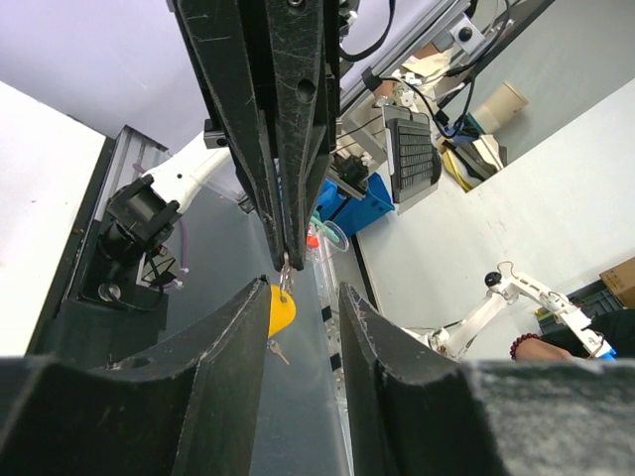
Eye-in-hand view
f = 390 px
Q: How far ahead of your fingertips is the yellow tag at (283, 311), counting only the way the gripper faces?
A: Approximately 0.010m.
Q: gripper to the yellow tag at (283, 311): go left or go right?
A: Left.
